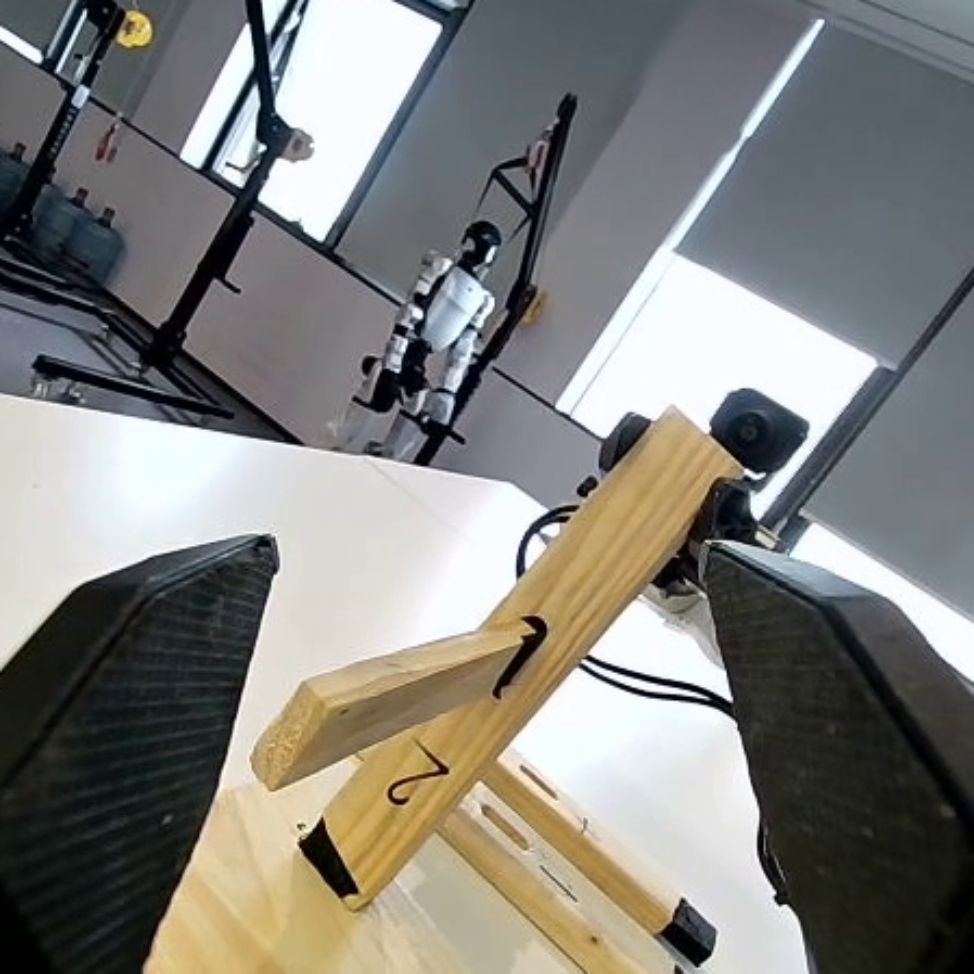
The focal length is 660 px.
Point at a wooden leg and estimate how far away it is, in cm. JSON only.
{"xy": [632, 523], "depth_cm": 23.3}
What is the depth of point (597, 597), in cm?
23.6
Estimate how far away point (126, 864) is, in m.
0.068
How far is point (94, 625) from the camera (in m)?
0.065
